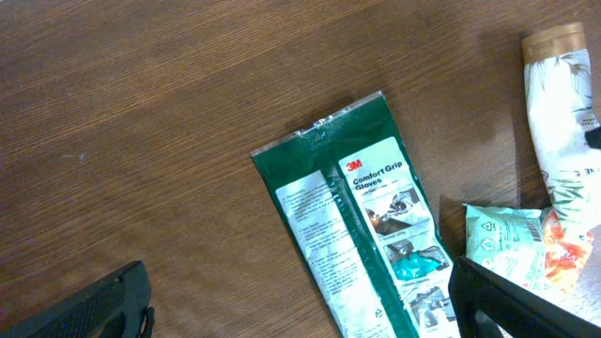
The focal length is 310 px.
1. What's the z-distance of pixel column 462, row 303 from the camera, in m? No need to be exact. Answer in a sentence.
Along the camera's viewing axis, pixel column 462, row 303 is 0.09 m out.
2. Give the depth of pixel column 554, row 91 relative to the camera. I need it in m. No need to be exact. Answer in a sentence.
Pixel column 554, row 91 is at a depth of 0.31 m.
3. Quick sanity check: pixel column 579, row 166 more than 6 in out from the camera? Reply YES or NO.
YES
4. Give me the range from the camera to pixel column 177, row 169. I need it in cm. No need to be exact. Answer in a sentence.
Pixel column 177, row 169 lies at roughly 31 cm from the camera.
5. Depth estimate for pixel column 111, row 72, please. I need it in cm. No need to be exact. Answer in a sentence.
The camera sees pixel column 111, row 72 at a depth of 30 cm.
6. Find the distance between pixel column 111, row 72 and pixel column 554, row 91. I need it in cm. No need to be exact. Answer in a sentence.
A string stretched from pixel column 111, row 72 to pixel column 554, row 91 would measure 45 cm.
